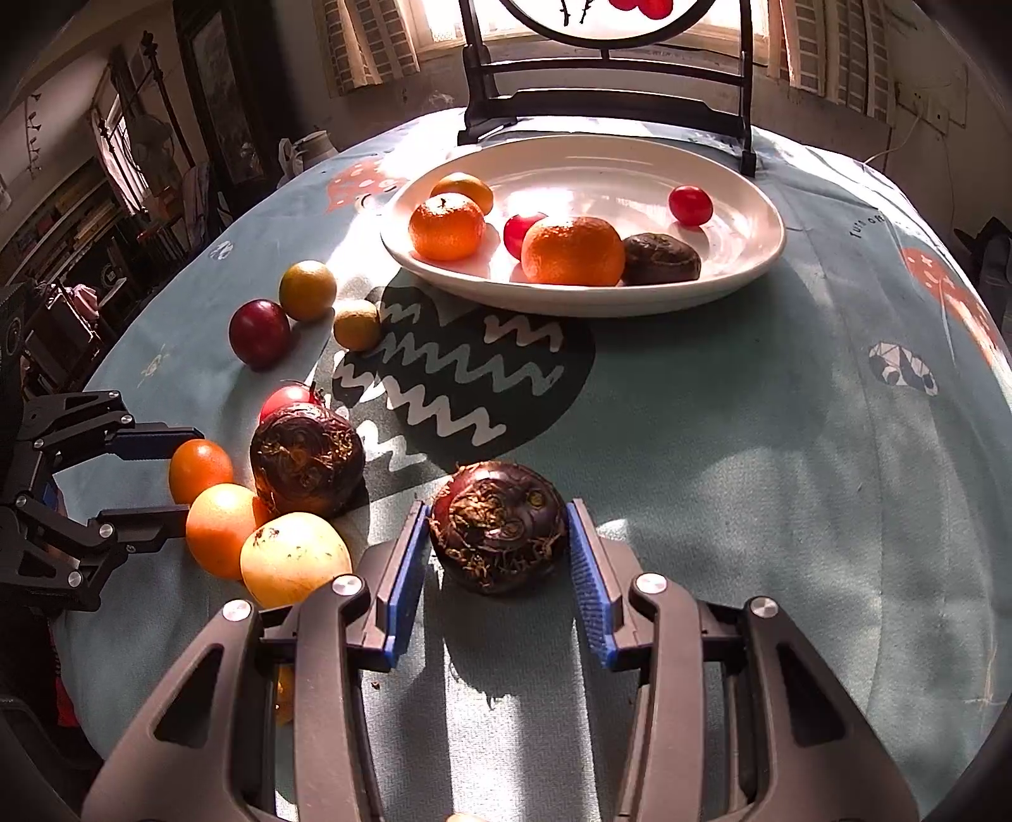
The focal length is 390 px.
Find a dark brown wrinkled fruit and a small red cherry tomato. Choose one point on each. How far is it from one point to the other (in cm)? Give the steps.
Dark brown wrinkled fruit: pixel (497, 520), depth ≈ 10.5 cm
Small red cherry tomato: pixel (690, 203), depth ≈ 19.8 cm
Offset across the image ≈ 20.1 cm
Depth offset = 19.8 - 10.5 = 9.3 cm
Total distance = sqrt(offset across the image^2 + depth offset^2) = sqrt(20.1^2 + 9.3^2) = 22.1 cm
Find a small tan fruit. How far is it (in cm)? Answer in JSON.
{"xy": [356, 318], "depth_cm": 18.3}
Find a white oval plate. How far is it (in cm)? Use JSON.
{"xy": [620, 181], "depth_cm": 26.3}
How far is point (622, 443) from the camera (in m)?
0.14
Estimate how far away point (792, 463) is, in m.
0.12
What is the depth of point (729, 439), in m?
0.13
